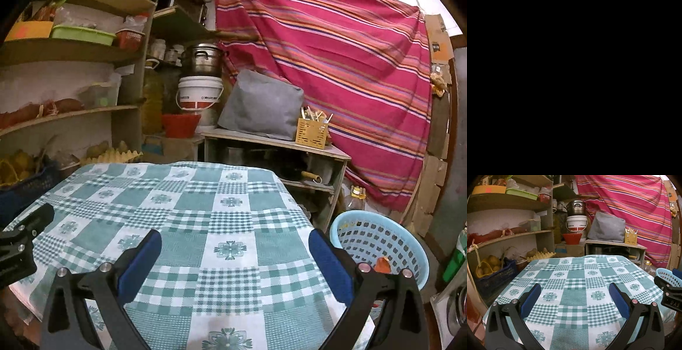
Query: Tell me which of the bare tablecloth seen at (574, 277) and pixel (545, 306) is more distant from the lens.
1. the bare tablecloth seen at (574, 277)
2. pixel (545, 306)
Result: 1
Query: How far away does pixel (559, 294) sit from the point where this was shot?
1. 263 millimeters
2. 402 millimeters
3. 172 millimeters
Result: 1
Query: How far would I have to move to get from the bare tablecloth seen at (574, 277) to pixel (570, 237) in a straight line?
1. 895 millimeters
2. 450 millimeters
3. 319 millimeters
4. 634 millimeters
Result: 4
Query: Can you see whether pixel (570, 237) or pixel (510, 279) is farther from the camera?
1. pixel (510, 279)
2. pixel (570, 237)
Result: 2
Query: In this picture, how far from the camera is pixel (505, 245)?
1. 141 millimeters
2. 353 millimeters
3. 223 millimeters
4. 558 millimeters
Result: 4
